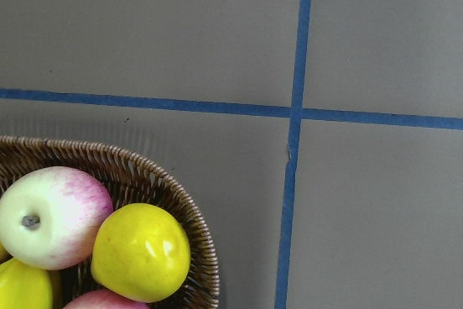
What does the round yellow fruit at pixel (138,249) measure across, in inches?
Looks like 2.9 in.

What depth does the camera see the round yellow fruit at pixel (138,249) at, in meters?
I'd estimate 0.271 m.

